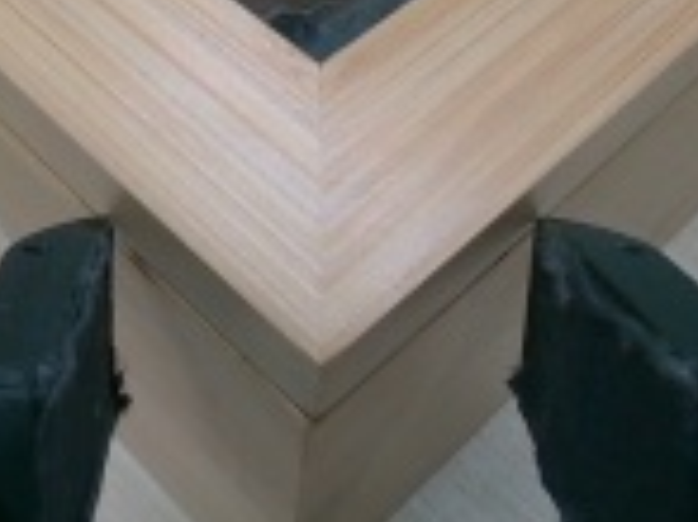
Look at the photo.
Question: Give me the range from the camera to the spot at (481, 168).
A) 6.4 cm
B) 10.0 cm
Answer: B

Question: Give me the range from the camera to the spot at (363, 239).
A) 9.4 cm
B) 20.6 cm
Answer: A

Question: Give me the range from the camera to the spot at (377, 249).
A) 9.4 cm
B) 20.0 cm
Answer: A

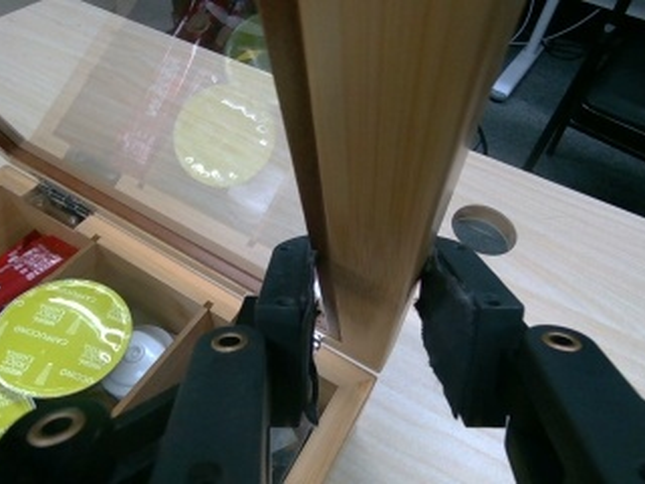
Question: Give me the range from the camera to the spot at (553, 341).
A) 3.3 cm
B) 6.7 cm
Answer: B

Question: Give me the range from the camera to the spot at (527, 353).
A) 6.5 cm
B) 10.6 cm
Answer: A

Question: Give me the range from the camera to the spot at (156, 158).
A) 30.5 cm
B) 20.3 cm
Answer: B

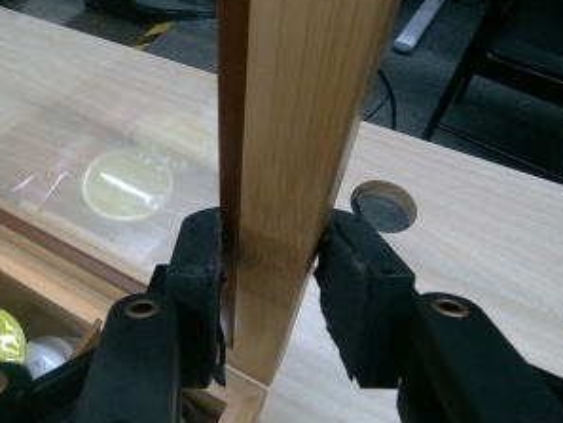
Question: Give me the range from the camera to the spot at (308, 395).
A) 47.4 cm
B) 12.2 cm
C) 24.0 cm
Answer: C

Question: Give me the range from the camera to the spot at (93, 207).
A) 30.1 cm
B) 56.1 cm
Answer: A

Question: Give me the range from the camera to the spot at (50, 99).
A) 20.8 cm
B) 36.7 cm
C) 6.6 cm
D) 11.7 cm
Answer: B

